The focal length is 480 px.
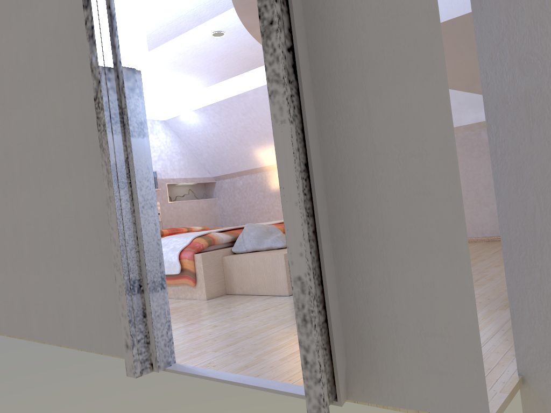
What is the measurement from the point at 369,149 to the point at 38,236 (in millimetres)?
2265

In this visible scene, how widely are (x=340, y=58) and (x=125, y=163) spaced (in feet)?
3.48

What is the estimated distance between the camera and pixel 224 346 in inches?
90.4

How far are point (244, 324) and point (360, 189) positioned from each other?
153 cm

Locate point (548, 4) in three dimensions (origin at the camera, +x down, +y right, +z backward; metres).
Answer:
(-0.59, 0.80, -1.40)

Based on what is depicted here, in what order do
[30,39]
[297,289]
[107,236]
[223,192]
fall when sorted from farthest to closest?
[223,192]
[30,39]
[107,236]
[297,289]

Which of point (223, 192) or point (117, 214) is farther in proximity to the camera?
point (223, 192)

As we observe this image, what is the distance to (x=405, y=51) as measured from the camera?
4.34 feet

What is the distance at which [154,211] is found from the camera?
2105 millimetres

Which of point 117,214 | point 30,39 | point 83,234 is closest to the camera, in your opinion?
point 117,214

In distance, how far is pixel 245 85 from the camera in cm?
613

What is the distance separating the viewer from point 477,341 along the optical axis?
4.10 feet

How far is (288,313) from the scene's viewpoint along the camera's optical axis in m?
2.86

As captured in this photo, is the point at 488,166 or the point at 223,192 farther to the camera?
the point at 223,192

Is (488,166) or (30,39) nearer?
(30,39)

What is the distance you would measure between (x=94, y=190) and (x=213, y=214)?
5467 millimetres

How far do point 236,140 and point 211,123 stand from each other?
429 millimetres

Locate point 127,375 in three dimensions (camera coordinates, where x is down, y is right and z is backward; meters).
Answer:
(0.72, -0.63, -2.02)

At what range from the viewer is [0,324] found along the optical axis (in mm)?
3340

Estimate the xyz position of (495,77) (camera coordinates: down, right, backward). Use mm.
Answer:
(-408, 693, -1505)

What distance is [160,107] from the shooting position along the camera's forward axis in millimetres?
7116

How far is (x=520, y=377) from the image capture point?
150 cm

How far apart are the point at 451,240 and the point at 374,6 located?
698mm
